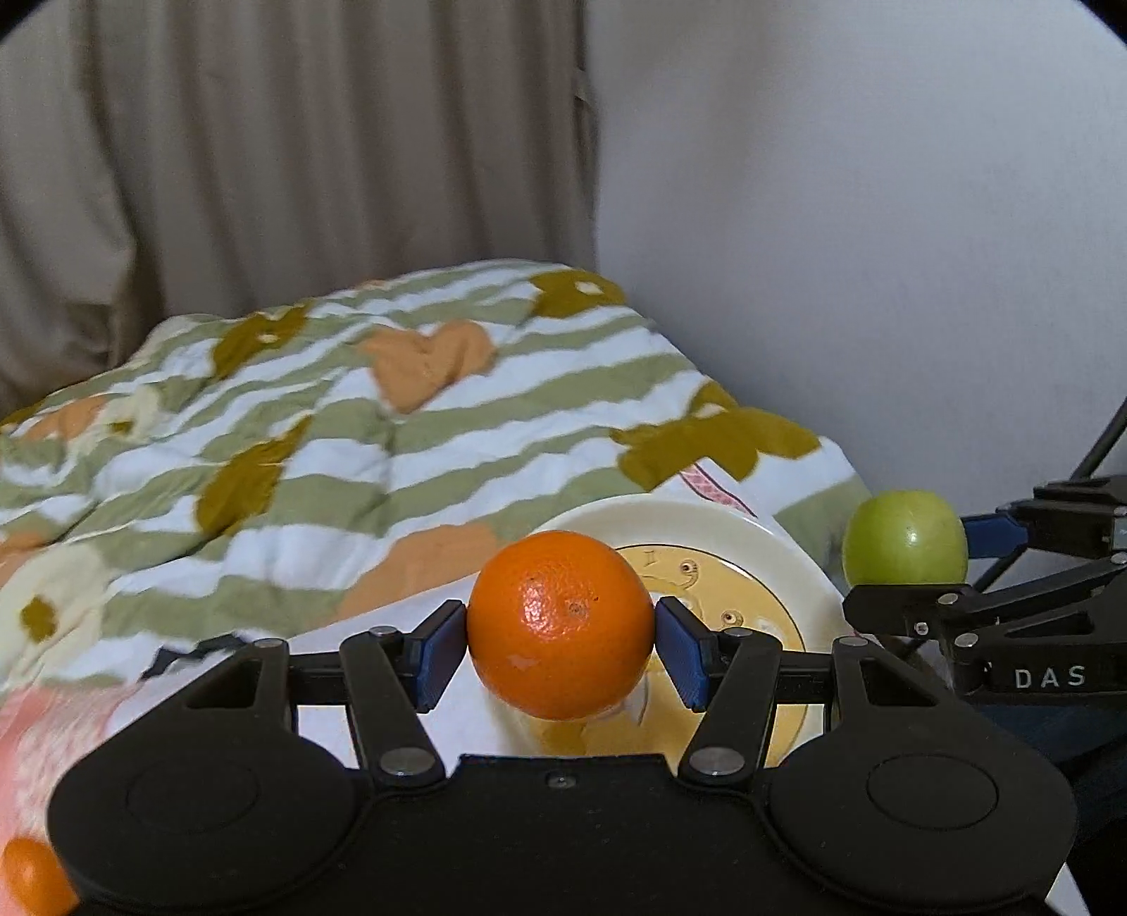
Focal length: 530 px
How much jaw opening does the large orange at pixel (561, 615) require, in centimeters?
5.0 centimeters
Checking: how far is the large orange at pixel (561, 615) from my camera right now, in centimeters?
12.8 centimeters
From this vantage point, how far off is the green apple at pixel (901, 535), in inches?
6.4 inches
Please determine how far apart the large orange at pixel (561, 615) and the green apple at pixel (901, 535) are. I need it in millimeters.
128 millimeters
